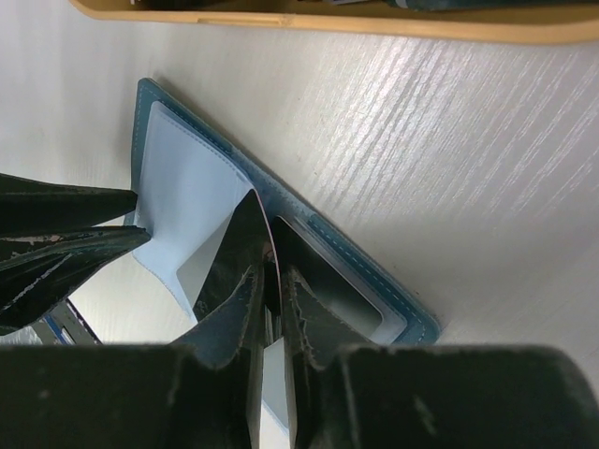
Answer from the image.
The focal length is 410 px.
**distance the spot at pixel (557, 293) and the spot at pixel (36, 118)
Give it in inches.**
12.3 inches

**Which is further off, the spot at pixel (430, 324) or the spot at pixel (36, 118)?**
the spot at pixel (36, 118)

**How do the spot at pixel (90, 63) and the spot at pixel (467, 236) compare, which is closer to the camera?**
the spot at pixel (467, 236)

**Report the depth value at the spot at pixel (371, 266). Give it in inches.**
5.3 inches

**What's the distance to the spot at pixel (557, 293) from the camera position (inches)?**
4.2 inches

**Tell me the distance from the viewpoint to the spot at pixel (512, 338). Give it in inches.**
4.6 inches

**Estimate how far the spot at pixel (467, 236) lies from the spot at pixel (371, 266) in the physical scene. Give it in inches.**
1.3 inches

